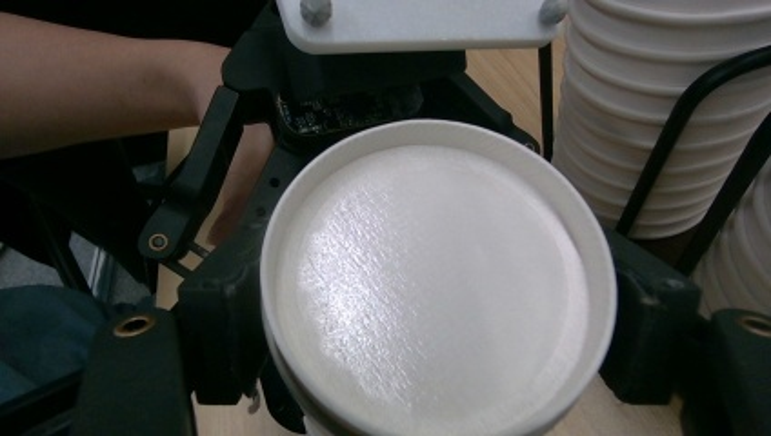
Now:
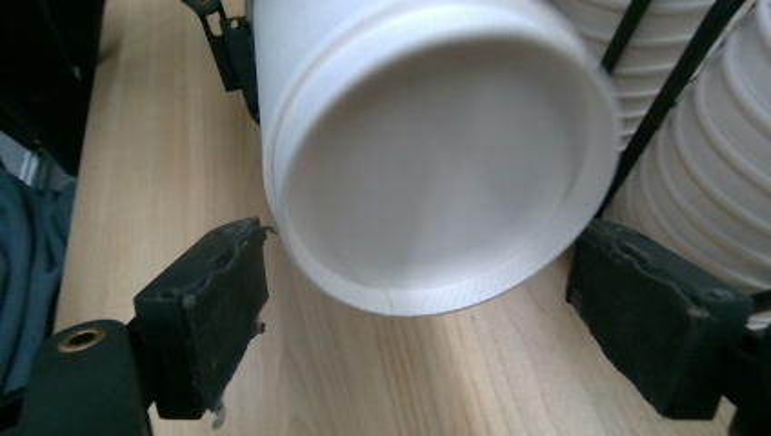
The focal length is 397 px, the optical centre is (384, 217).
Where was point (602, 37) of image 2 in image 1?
[643, 144]
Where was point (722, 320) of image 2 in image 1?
on the gripper
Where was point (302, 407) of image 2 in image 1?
out of view
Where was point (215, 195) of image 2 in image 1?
hidden
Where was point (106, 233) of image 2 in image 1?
hidden
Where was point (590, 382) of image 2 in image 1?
out of view
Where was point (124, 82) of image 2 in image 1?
hidden
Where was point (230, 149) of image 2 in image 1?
hidden
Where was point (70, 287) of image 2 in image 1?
hidden
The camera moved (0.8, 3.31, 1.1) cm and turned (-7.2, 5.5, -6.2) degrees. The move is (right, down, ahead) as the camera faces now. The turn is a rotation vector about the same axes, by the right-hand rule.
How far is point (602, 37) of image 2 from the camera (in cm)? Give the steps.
Match in image 1: (643, 144)
Lens distortion: small
Without the rotation = (643, 144) rotated by (7.2, -5.5, 6.2) degrees = (606, 123)
Disparity in y = 123 - 37 = 86 px
Pixels from centre = 123 - 217 = -94 px
Depth = (focal length * move down - pixels from centre * move ahead) / disparity = (397 * 3.31 - (-94) * 1.1) / 86 = (1314.07 - (-103.4)) / 86 = 1417.47 / 86 = 16.5 cm
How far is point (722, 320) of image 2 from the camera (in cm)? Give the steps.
Match in image 1: it moves with the camera, so can't triangulate
Depth ~ 5.9 cm
